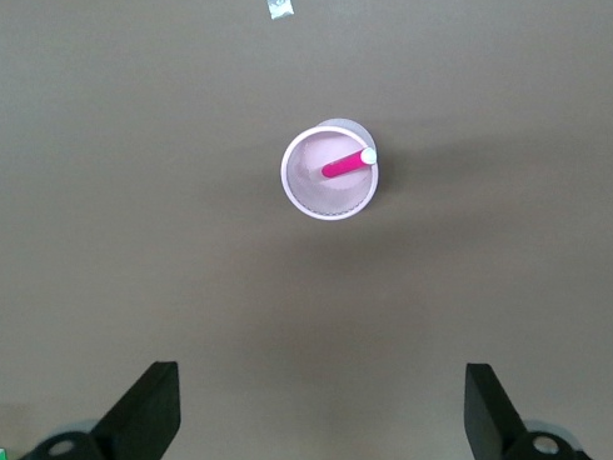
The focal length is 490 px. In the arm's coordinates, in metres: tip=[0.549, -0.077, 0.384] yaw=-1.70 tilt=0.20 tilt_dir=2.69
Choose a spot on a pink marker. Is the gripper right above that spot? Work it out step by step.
Pink marker: at (364, 158)
Spot straight below the gripper: (367, 149)
Offset right in the picture ~ 0.001 m
Offset up in the picture ~ 0.013 m
Picture right, in the arm's axes = (cos(yaw), sin(yaw)) = (cos(-1.70), sin(-1.70)) = (-0.129, -0.992)
Picture up, in the arm's axes = (-sin(yaw), cos(yaw)) = (0.992, -0.129)
Move = offset right * picture right + offset up * picture up = 0.001 * (-0.129, -0.992) + 0.013 * (0.992, -0.129) = (0.013, -0.003) m
Target = tip + move = (0.549, -0.077) + (0.013, -0.003) = (0.562, -0.080) m
Length of the move = sqrt(0.013**2 + (-0.003)**2) = 0.013 m
Lined up (within 0.02 m)? 0.013 < 0.02, so yes
